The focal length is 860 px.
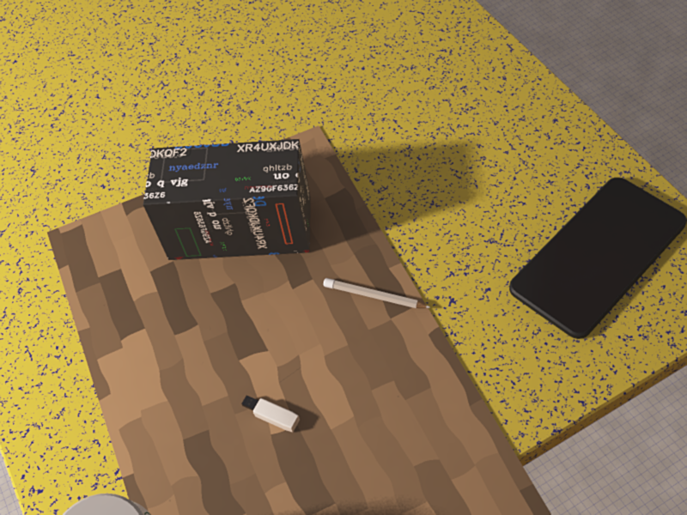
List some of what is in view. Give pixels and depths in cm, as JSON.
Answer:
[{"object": "plug", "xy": [271, 413], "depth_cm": 65.5}, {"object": "phone", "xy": [597, 257], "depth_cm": 71.2}, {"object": "box", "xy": [229, 199], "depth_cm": 68.4}, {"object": "pencil", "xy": [373, 293], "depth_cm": 71.0}]

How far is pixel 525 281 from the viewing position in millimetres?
705

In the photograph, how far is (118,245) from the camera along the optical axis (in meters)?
0.77

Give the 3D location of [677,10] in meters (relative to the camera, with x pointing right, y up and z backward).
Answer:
(0.833, 0.615, -2.130)

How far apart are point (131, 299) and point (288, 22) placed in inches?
14.28

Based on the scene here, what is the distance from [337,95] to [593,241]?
29.3 cm

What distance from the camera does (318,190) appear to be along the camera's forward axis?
0.79 meters

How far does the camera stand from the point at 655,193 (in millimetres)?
753

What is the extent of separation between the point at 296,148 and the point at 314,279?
112mm

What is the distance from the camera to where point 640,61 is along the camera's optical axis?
2.04m

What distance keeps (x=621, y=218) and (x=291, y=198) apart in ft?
0.93

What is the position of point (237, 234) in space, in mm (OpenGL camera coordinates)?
(-90, 19, -724)

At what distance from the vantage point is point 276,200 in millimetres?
685

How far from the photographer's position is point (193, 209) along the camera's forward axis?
2.275 ft

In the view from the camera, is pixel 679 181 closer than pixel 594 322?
No

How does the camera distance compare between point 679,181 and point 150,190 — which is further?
point 679,181

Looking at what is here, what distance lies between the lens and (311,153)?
2.661 feet
